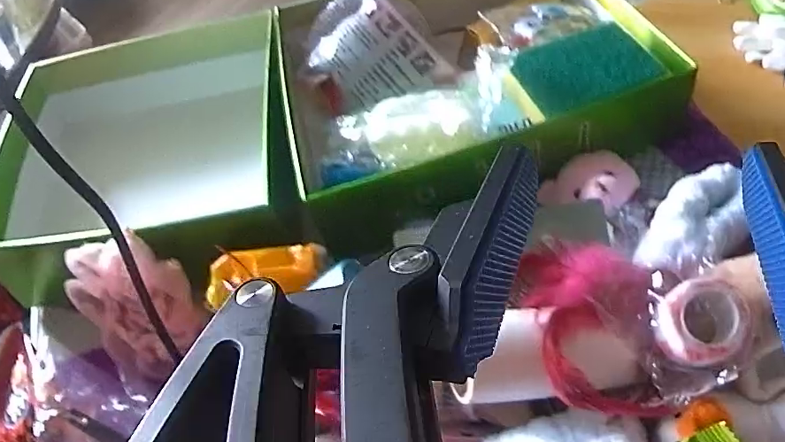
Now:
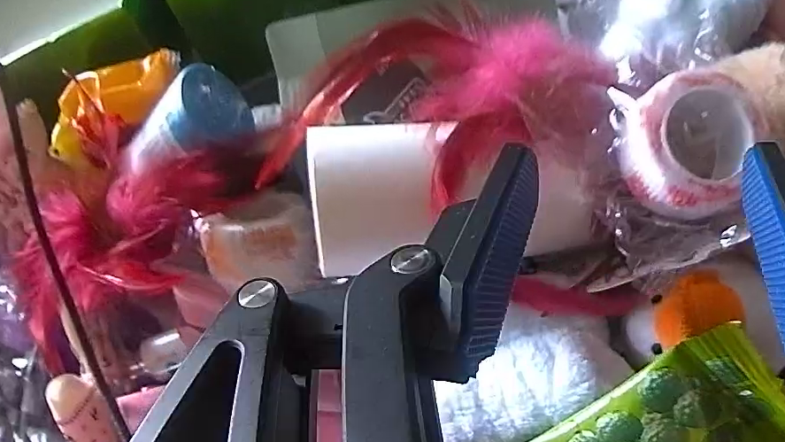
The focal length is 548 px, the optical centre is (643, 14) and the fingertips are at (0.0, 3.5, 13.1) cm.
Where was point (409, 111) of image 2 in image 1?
[517, 302]
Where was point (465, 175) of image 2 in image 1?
[560, 341]
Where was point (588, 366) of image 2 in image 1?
out of view
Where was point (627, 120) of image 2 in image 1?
[659, 309]
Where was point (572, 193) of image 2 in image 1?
[624, 353]
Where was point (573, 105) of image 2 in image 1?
[625, 301]
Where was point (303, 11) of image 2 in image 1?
[415, 216]
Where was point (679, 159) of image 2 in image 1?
[692, 333]
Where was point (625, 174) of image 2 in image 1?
[658, 341]
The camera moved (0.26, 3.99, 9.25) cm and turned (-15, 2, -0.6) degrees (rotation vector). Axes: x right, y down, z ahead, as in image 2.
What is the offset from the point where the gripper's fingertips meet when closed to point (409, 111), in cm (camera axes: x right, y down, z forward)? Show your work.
Match in image 1: (517, 302)
Lens distortion: significant, but it mostly cancels in the depth
With the camera's turn undone = (517, 302) rotated by (15, -2, 0.6) degrees = (507, 138)
Parallax in x = 507 - 409 = 98 px
Pixels from centre = 507 - 643 = -136 px
Depth = (focal length * move right - pixels from centre * move ahead) / parallax = (548 * 0.26 - (-136) * 9.25) / 98 = (142.48 - (-1258)) / 98 = 1400.48 / 98 = 14.3 cm
Right of the camera ~ -6.6 cm
Down from the camera ~ 2.7 cm
Offset = (right, down, depth) - fingertips = (-6.6, 2.7, 14.3) - (0.0, 3.5, 13.1) = (-6.6, -0.8, 1.2) cm
Between the fingers? no
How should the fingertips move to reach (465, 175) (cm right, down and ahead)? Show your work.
Match in image 1: (560, 341)
Lens distortion: significant, but it mostly cancels in the depth
With the camera's turn undone = (560, 341) rotated by (15, -2, 0.6) degrees = (548, 170)
Parallax in x = 548 - 465 = 83 px
Pixels from centre = 548 - 643 = -95 px
Depth = (focal length * move right - pixels from centre * move ahead) / parallax = (548 * 0.26 - (-95) * 9.25) / 83 = (142.48 - (-878.75)) / 83 = 1021.23 / 83 = 12.3 cm
Right of the camera ~ -4.3 cm
Down from the camera ~ 3.9 cm
Offset = (right, down, depth) - fingertips = (-4.3, 3.9, 12.3) - (0.0, 3.5, 13.1) = (-4.3, 0.4, -0.8) cm
Between the fingers? maybe
